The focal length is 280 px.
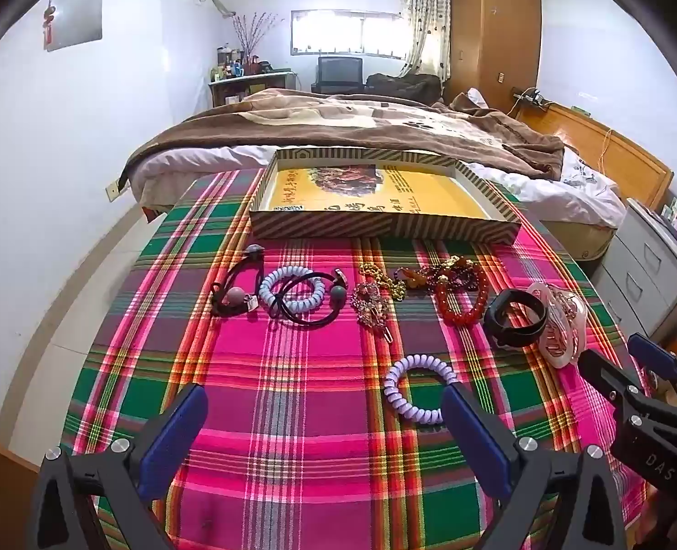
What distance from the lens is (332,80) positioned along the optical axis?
226.2cm

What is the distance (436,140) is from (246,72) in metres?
2.260

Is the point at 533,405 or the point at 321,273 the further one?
the point at 321,273

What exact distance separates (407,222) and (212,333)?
0.718 ft

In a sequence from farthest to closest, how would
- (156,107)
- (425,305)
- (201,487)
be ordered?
(156,107) > (425,305) > (201,487)

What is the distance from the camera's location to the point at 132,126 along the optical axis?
1.163 meters

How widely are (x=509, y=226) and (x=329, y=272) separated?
0.753 feet

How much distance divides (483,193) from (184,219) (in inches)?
17.32

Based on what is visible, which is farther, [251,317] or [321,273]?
[321,273]

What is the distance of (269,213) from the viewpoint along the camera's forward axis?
0.274m

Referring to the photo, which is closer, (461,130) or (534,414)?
(534,414)

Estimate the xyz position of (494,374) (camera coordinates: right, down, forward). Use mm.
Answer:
(122, 73, 182)

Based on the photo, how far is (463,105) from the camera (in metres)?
1.675

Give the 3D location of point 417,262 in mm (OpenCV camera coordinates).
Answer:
(80, -14, 278)

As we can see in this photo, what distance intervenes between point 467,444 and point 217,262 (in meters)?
0.265

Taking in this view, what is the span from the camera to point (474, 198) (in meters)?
0.408

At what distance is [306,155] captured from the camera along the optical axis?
0.452 meters

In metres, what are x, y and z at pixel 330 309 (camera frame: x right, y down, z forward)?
(-0.007, 0.028, 0.225)

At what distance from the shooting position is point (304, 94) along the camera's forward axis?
1.676 meters

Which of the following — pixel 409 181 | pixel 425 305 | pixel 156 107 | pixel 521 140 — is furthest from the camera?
pixel 156 107

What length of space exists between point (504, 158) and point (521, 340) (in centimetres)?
99.1

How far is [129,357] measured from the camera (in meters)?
0.175

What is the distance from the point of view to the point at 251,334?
0.203 metres
